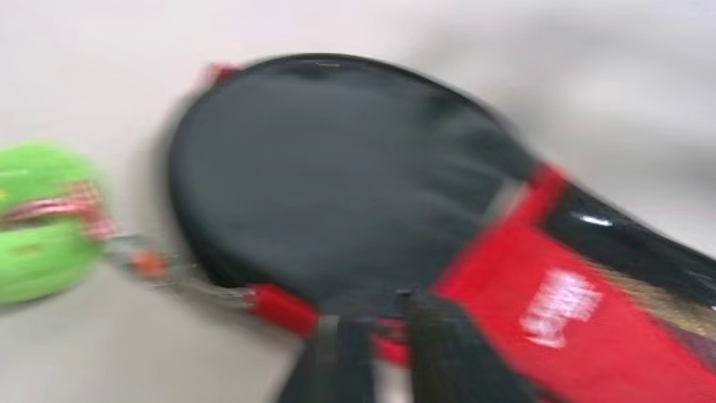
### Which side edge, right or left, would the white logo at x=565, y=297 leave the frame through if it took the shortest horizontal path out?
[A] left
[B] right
[B]

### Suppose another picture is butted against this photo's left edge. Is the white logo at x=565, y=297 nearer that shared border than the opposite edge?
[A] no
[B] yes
[A]

